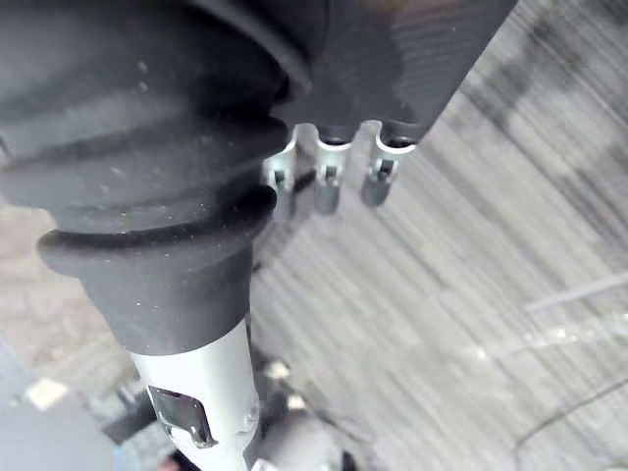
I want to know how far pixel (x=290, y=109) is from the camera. 7.5 cm
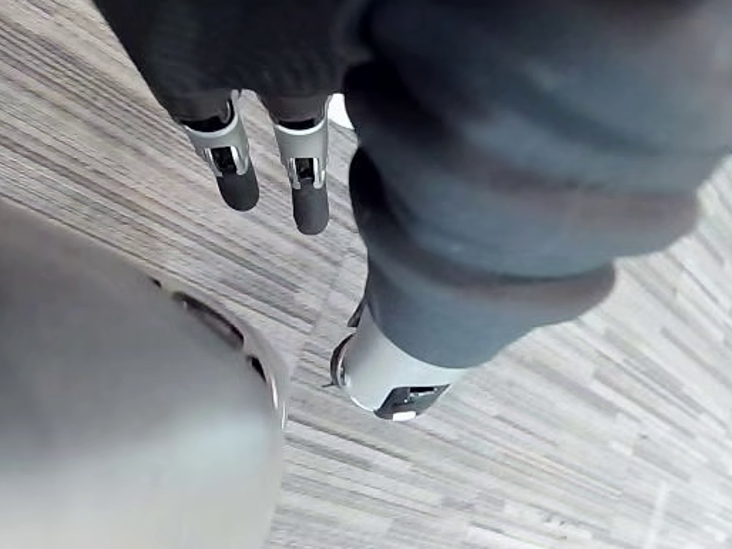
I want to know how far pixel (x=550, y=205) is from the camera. 6.1 cm
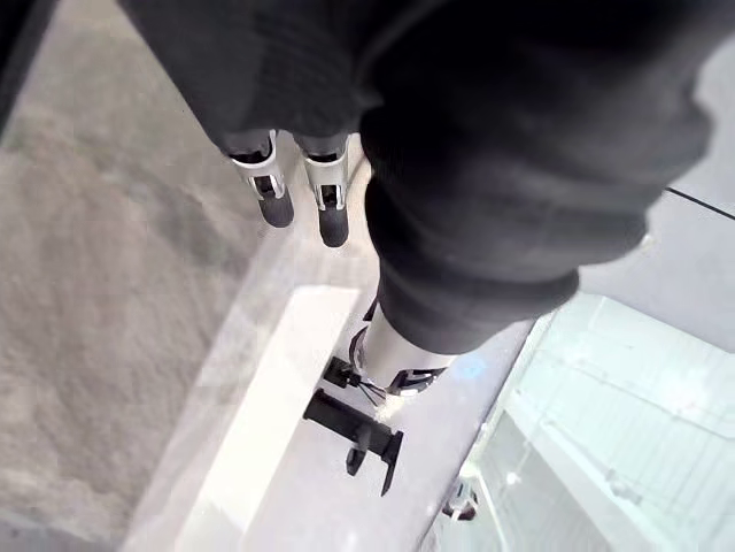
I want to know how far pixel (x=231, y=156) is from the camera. 11.2 cm
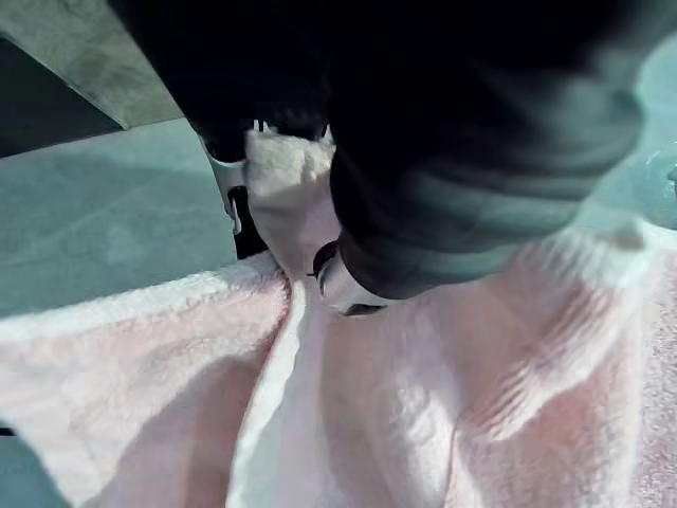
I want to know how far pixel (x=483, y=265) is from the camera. 6.9 cm
